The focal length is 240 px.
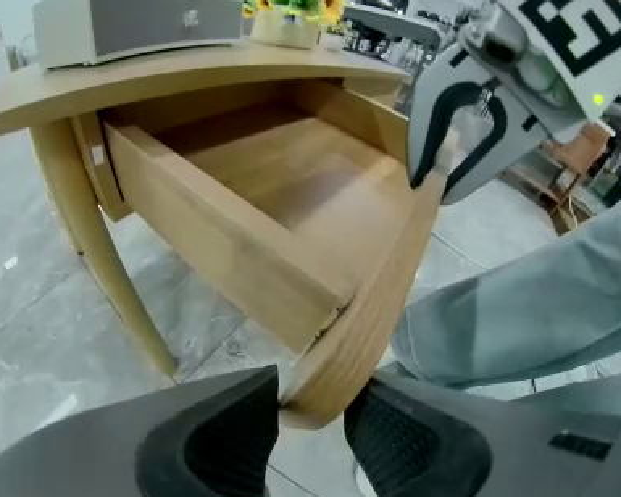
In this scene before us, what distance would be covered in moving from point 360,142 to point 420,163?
0.22 meters

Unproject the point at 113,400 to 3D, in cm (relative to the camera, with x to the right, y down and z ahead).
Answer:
(-35.7, 27.6, 32.3)

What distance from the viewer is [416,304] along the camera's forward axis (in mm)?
450

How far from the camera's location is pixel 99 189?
0.17m

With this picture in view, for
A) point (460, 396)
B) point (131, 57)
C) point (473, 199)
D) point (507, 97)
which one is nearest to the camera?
point (460, 396)

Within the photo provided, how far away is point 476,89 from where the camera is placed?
0.14 metres

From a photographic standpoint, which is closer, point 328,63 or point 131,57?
point 131,57

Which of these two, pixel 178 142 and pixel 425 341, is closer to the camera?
pixel 178 142

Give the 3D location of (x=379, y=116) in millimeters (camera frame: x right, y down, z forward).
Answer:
(104, -198, 333)

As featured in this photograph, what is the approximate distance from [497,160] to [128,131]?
0.878ft

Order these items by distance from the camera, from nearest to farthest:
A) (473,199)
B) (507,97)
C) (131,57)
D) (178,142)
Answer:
(507,97) → (131,57) → (178,142) → (473,199)

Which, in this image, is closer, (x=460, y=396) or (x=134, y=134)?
(x=460, y=396)

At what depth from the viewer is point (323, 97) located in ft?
1.18

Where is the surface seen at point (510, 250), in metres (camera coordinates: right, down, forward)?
(0.895, 0.008, 0.910)

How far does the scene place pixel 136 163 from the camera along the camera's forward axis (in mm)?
142

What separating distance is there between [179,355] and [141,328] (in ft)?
0.50

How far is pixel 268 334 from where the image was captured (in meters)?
0.48

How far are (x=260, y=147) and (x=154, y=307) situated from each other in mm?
414

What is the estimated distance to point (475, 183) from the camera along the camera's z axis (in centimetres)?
16.4

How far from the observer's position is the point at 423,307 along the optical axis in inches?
16.76

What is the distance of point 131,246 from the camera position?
548 millimetres

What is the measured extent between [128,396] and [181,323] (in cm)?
17.5

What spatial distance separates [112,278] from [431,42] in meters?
2.03
